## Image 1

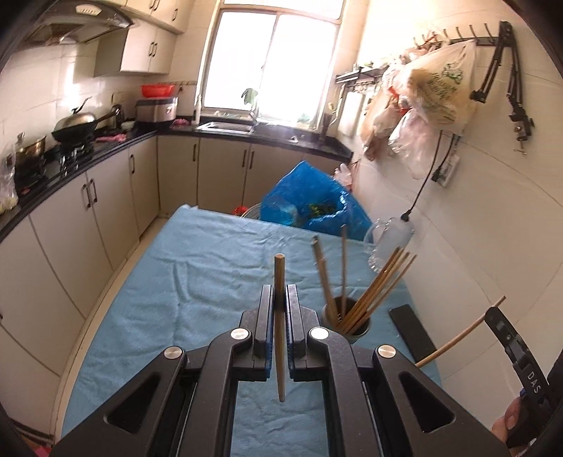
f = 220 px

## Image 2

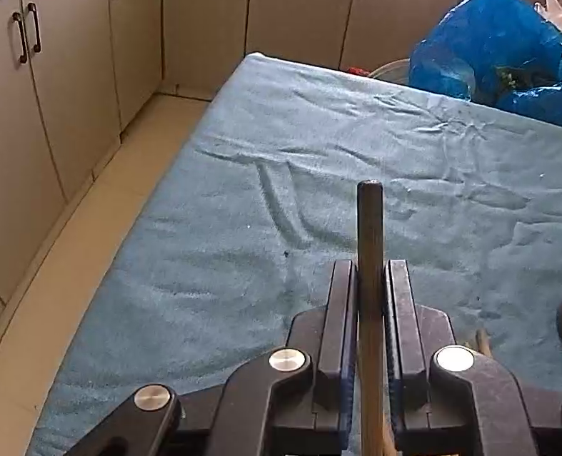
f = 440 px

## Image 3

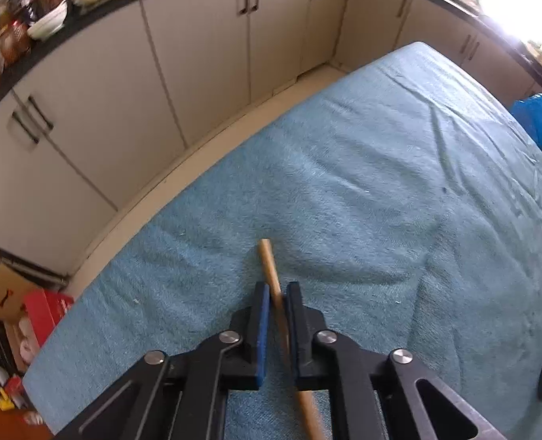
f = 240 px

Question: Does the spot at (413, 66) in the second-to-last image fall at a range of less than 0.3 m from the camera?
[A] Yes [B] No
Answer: B

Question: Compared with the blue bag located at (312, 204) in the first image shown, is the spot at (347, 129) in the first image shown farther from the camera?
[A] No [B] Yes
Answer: B

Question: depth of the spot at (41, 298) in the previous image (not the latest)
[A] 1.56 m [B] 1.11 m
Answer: B

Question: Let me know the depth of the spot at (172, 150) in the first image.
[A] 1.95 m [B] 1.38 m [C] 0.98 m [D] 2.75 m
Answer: B

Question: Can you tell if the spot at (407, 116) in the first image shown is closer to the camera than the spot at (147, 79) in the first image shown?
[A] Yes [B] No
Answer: A

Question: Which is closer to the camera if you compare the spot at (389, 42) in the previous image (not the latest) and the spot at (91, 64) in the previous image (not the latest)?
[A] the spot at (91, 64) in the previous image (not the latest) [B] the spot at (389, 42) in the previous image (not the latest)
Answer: A

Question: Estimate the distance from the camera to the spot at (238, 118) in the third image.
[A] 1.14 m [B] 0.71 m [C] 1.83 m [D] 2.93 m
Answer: A

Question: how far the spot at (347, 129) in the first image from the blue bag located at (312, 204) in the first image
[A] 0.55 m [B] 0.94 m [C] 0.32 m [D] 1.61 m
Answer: B

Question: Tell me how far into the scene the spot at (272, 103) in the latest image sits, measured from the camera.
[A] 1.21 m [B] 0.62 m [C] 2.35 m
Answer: A

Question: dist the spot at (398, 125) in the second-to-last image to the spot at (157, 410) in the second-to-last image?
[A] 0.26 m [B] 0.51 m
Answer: B

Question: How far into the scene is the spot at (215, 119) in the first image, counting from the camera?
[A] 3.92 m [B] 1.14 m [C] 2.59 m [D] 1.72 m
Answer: D

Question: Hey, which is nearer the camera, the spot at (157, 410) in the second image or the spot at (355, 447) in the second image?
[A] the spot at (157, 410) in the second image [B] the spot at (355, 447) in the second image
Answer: A

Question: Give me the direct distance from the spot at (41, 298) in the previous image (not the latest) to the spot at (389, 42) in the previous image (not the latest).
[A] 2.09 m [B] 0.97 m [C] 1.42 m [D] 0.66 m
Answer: C

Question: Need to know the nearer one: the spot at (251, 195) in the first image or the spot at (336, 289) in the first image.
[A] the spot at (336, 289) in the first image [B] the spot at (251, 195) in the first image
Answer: A

